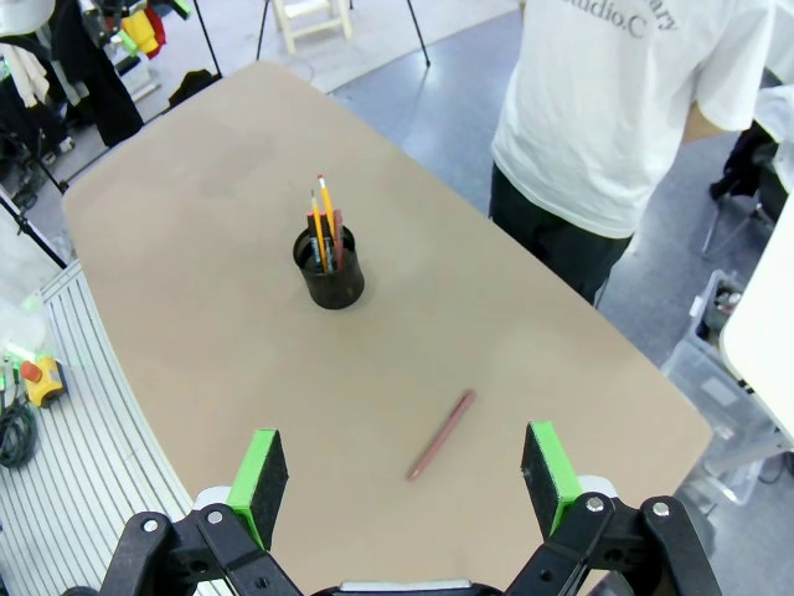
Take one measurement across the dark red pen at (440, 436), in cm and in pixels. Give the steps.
Actual size ≈ 13.8 cm
Opposite edges: (410, 480), (472, 391)
Apparent size = √((472 - 410)² + (480 - 391)²) = 108 px
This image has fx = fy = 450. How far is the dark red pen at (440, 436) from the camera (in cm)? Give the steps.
Distance from the camera = focal length · actual size / apparent size = 450 · 13.8 / 108 = 57.5 cm
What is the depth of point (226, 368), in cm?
60.5
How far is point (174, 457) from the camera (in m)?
0.55
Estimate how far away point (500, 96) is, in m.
2.25
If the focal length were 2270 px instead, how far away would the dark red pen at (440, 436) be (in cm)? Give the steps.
Distance from the camera = focal length · actual size / apparent size = 2270 · 13.8 / 108 = 290.1 cm
